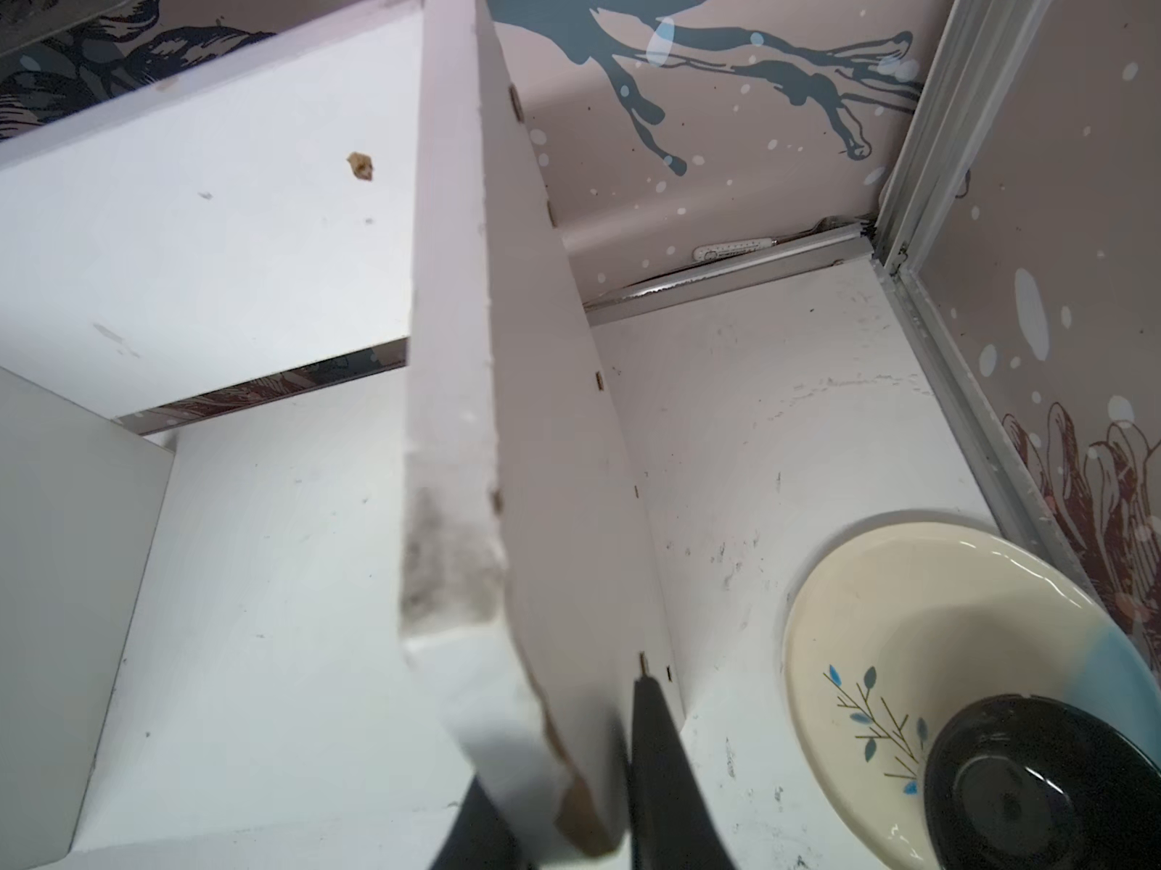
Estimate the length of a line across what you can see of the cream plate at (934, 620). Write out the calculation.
Physical span ≈ 20.8 cm
Opposite edges: (796, 731), (1120, 632)
Span in pixels = √((1120 − 796)² + (731 − 632)²) = 339 px
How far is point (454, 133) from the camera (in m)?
0.083
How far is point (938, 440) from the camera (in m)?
0.397
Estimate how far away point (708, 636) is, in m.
0.370
